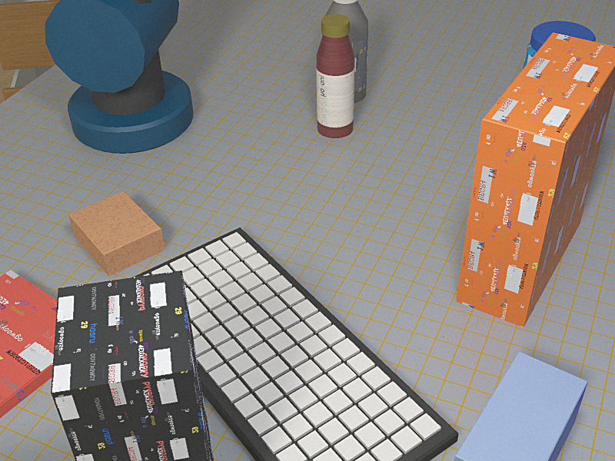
For this image, determine the depth of the bottle at 335,78. I need it in centimeters. Round it. Return JSON.
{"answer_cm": 86}
For this image, determine the depth of the box at 534,175. I need it in centimeters. Round it. Return JSON.
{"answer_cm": 59}
For this image, determine the depth of the keyboard at 294,366. I need it in centimeters. Round it. Return JSON.
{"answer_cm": 63}
For this image, determine the depth of pixel 106,423. I need it in centimeters. Round it. Return JSON.
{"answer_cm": 41}
For this image, determine the depth of pixel 346,111. I need it in centimeters. Round it. Return JSON.
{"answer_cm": 89}
